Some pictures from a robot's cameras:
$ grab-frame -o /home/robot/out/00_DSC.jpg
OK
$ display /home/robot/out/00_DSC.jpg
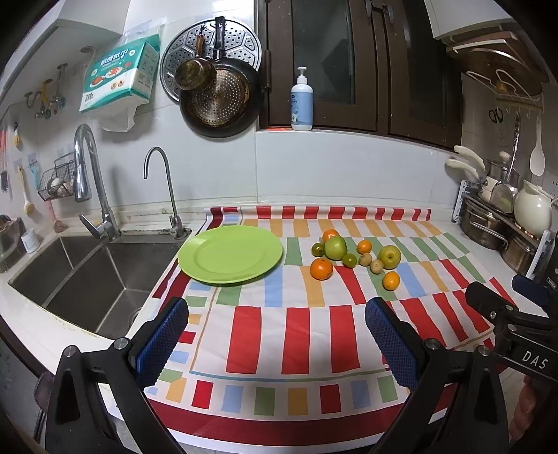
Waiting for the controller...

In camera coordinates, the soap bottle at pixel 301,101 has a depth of 48.5 cm.
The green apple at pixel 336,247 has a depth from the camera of 41.7 cm.
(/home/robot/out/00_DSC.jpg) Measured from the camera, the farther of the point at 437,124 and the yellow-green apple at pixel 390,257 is the point at 437,124.
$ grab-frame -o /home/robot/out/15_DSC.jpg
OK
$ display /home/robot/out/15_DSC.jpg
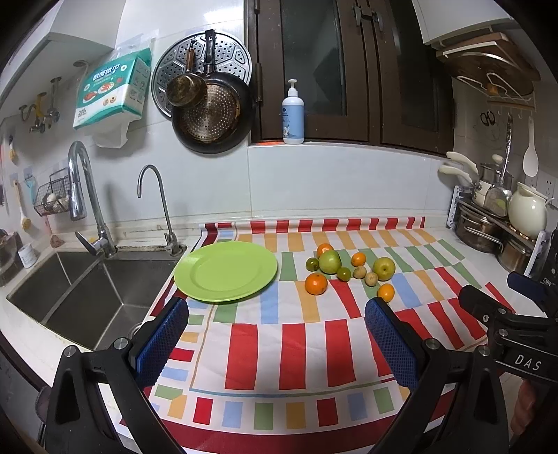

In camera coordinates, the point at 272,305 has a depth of 36.2 cm.
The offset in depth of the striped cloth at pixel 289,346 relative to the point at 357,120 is -27.8 cm.
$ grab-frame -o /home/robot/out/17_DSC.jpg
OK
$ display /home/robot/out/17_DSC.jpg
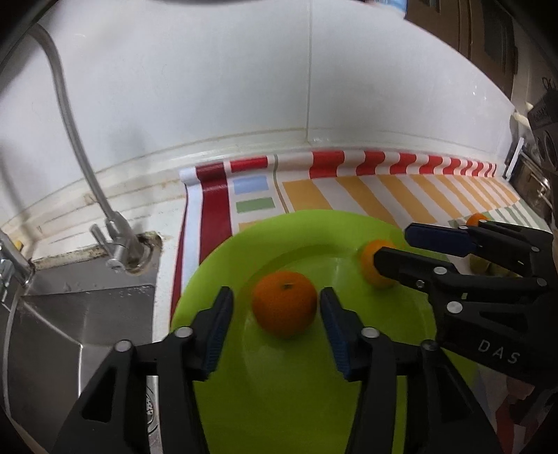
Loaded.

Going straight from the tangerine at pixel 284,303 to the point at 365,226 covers 11.4 cm.
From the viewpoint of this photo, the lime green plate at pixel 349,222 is 18.6 cm away.
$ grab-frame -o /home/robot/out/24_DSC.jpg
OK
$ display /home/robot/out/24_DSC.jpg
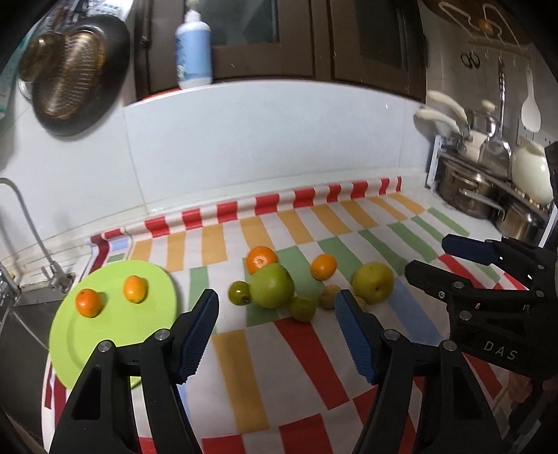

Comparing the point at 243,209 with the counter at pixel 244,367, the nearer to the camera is the counter at pixel 244,367.
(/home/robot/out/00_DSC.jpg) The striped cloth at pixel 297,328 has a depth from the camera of 28.9 cm.
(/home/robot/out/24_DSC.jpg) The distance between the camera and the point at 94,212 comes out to 30.9 cm.
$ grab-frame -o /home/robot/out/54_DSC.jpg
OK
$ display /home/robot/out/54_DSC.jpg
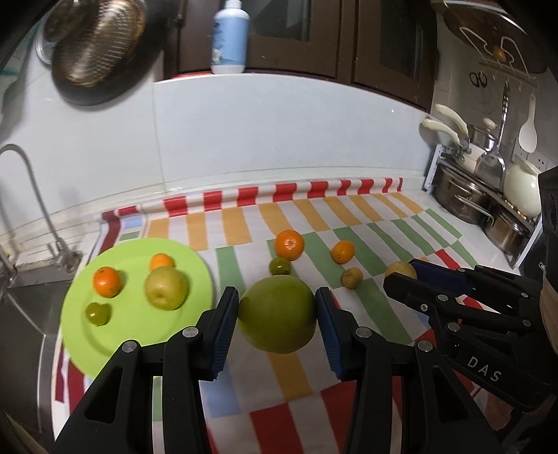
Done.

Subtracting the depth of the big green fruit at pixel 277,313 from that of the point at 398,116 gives 30.2 cm.
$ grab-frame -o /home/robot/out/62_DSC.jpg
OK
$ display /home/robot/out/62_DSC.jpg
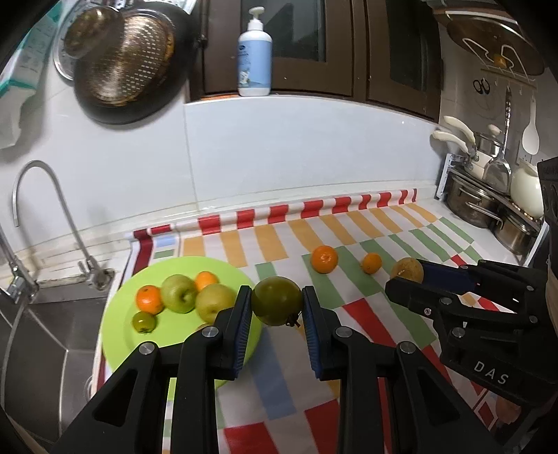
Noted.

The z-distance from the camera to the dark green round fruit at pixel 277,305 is 10.7 cm.
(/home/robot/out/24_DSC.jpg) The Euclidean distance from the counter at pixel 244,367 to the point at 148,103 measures 38.9 cm.
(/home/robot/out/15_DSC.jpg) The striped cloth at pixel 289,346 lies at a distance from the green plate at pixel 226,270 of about 22.8 cm.
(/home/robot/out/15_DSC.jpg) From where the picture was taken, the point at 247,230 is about 62.2 cm away.
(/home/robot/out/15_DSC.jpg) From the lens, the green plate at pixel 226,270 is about 45.2 cm away.
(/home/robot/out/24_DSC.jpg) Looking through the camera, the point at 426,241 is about 31.7 cm away.
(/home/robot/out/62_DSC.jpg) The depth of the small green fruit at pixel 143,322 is 20.8 cm.
